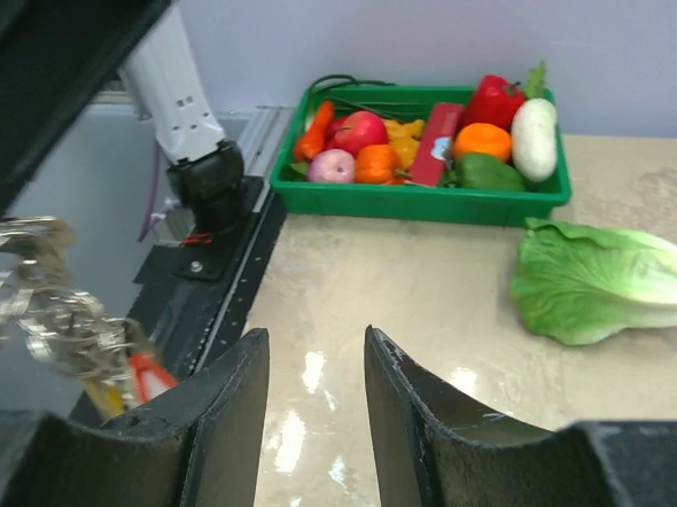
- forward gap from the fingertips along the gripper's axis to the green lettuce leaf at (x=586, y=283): 193mm
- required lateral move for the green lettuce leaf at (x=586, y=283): right
